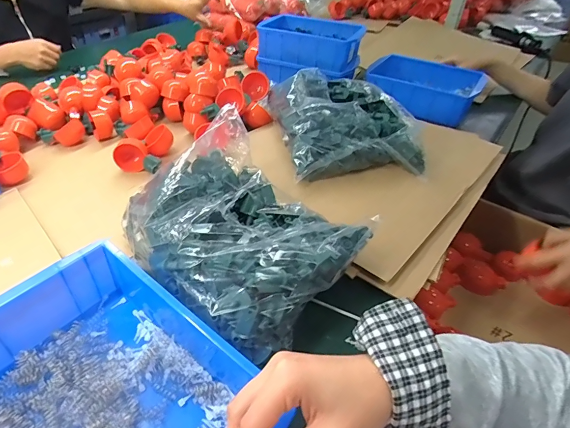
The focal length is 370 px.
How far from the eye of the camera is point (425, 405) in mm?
254

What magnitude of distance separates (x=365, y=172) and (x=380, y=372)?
0.480m

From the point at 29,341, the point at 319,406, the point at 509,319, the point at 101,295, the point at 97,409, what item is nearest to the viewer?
the point at 319,406

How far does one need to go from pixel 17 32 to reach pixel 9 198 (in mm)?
838

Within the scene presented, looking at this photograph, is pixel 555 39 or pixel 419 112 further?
pixel 555 39

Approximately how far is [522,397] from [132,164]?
0.670 metres

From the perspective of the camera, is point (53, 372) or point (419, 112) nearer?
point (53, 372)

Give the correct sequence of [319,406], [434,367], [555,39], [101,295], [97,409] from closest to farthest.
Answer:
[319,406]
[434,367]
[97,409]
[101,295]
[555,39]

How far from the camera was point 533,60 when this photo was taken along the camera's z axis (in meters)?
1.359

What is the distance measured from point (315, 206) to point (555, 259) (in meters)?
0.394

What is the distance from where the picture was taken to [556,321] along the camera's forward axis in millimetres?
737

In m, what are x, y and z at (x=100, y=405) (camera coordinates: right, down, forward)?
(-0.182, 0.189, 0.345)

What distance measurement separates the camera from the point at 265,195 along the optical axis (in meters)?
0.522

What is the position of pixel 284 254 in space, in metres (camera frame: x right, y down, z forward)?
(-0.001, 0.046, 0.416)

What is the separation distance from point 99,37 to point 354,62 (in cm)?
189.8

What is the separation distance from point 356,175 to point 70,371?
53.9 cm

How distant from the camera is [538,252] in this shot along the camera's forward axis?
2.027ft

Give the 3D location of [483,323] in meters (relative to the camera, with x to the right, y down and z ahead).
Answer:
(0.371, 0.207, 0.731)

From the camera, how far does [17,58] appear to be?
97.9cm

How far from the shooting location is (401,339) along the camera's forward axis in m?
0.267

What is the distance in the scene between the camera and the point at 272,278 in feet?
1.306

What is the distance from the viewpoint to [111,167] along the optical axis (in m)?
0.684
